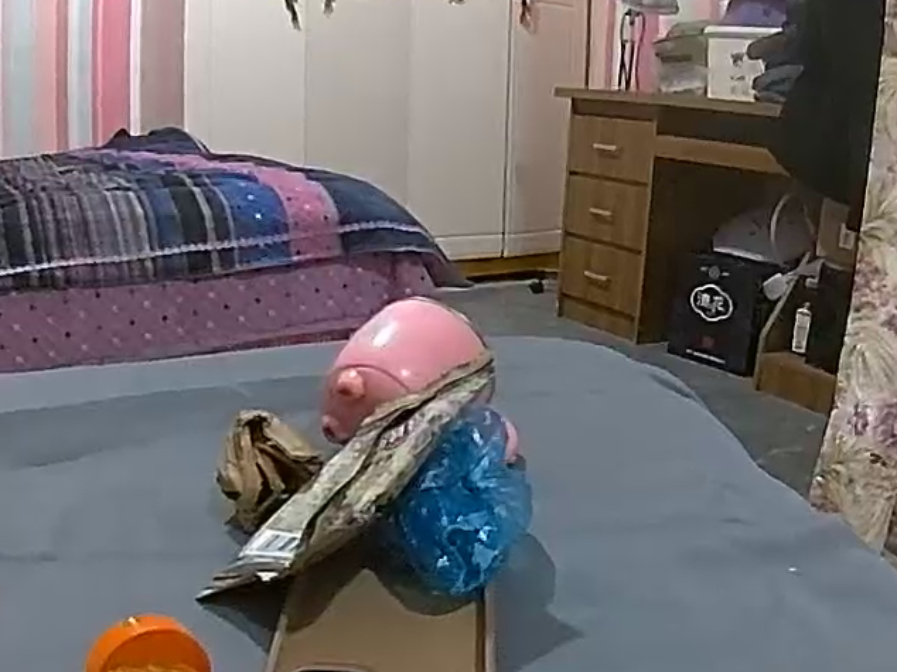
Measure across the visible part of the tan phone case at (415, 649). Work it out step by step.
True size ≈ 7.9 cm
Edges: (272, 644), (494, 653)
Apparent size = √((494 - 272)² + (653 - 644)²) = 222 px
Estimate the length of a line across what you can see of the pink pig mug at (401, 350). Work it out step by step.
True size ≈ 8.4 cm
Edges: (322, 401), (460, 314)
Apparent size = √((460 - 322)² + (401 - 314)²) = 163 px
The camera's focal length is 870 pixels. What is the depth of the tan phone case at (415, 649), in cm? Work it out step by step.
Distance from the camera = focal length × true size / apparent size = 870 × 7.9 / 222 = 31.0 cm
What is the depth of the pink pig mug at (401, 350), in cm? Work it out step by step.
Distance from the camera = focal length × true size / apparent size = 870 × 8.4 / 163 = 44.8 cm
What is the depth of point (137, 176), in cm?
139.3
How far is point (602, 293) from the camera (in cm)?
264.3
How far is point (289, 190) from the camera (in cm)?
136.1
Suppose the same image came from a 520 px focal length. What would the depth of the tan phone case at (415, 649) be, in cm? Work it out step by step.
Distance from the camera = focal length × true size / apparent size = 520 × 7.9 / 222 = 18.5 cm
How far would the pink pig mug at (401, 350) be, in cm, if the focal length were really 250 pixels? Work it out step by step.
Distance from the camera = focal length × true size / apparent size = 250 × 8.4 / 163 = 12.9 cm
